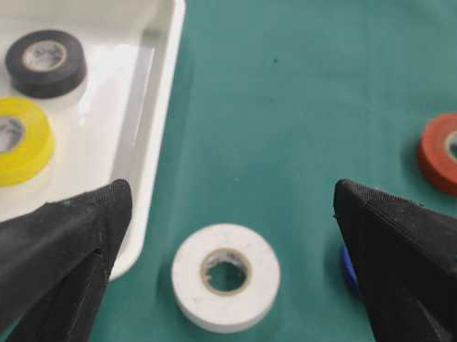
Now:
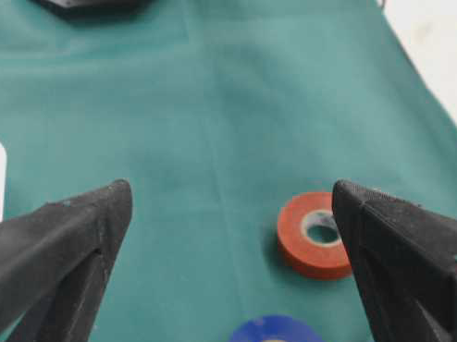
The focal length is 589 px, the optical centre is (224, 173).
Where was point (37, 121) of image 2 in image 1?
out of view
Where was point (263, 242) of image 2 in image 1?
[402, 148]
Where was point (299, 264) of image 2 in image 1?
[435, 176]
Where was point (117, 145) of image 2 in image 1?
[279, 24]
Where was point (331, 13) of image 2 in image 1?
out of view
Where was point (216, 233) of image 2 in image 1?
[359, 128]
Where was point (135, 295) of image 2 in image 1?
[275, 164]
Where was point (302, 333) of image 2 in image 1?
hidden
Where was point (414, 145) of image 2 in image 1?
out of view
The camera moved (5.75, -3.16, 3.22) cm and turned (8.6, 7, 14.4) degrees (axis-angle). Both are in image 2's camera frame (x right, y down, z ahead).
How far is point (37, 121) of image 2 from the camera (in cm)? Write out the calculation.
In image 1: out of view, so can't triangulate
Estimated depth: about 57.4 cm
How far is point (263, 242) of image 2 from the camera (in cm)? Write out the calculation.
In image 1: (402, 148)
Lens distortion: small
With the camera's turn undone = (402, 148) rotated by (-8.6, -7, -14.4) degrees = (326, 202)
Shift in x = 326 - 263 = 63 px
Pixels from centre = 326 - 224 = 102 px
Depth = (focal length * move right - pixels from centre * move ahead) / shift = (589 * 5.75 - 102 * 3.22) / 63 = (3386.75 - 328.44) / 63 = 3058.31 / 63 = 48.5 cm
